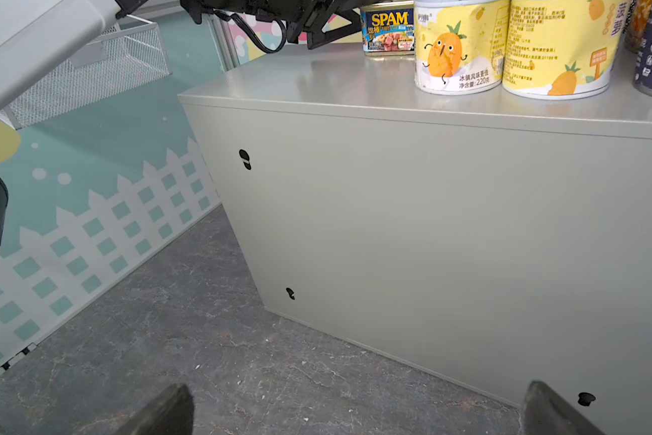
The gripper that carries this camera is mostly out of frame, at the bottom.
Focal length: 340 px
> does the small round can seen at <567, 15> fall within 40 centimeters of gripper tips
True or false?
True
